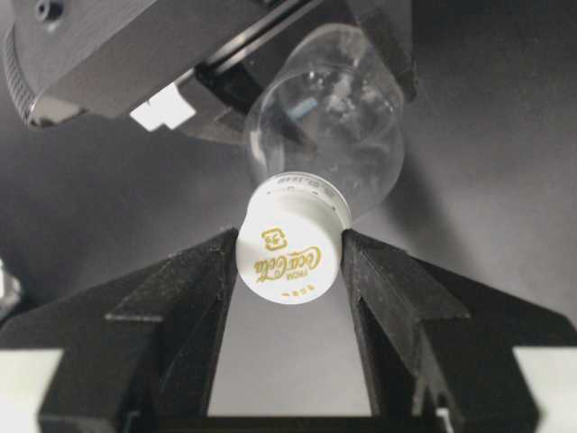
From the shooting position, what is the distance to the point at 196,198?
1.294 feet

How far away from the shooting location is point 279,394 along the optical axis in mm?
464

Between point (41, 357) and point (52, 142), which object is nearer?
point (41, 357)

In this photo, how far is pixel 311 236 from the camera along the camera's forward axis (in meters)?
0.158

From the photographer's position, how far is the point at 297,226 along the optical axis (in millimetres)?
158

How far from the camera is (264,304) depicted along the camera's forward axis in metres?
0.424

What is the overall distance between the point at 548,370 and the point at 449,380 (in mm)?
13

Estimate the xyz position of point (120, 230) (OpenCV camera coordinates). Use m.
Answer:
(-0.118, 0.004, 0.421)

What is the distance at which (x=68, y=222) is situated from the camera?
0.429 m

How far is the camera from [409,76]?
0.873ft

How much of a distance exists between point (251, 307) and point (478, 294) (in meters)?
0.339

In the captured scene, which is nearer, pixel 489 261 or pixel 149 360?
pixel 149 360

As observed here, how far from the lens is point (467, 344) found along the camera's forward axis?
80 mm

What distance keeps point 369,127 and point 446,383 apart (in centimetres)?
14.8

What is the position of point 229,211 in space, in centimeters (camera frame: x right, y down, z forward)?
(-3.7, -0.9, 39.4)

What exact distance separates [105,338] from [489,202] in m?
0.309

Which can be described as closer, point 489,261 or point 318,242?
point 318,242

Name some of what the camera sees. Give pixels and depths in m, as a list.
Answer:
- white bottle cap (290,238): 0.159 m
